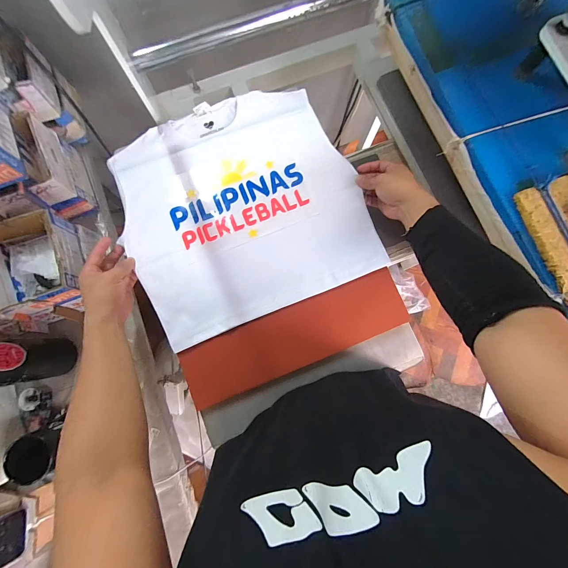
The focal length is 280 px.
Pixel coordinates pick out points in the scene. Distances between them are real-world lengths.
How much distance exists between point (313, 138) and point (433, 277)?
1.156 ft

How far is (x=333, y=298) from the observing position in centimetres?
52.1

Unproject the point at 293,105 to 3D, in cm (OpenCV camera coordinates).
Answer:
(2.0, -36.6, 57.3)

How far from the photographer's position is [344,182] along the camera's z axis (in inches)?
21.16

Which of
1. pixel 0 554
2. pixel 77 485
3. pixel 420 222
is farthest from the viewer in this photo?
pixel 0 554

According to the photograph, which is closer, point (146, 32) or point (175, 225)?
point (175, 225)

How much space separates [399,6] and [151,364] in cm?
82.7

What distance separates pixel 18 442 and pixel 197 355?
15.46 inches

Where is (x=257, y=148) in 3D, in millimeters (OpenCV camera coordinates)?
(-52, -266, 551)

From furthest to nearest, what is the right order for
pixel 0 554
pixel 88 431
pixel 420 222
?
1. pixel 0 554
2. pixel 420 222
3. pixel 88 431

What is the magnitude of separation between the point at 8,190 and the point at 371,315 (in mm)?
723

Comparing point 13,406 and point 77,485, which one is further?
point 13,406

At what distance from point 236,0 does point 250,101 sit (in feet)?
1.455

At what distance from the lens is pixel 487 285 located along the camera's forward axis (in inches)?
13.21

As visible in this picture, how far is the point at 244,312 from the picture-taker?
50.2 cm

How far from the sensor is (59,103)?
61.7 cm

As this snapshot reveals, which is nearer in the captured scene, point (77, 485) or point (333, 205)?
point (77, 485)

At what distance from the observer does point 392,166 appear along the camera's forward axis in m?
0.517

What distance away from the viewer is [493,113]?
1.395ft

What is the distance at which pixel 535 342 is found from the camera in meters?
0.258

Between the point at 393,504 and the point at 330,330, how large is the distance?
1.123 ft

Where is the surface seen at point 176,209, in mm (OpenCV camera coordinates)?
(-204, -141, 531)

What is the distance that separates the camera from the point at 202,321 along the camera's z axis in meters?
0.495
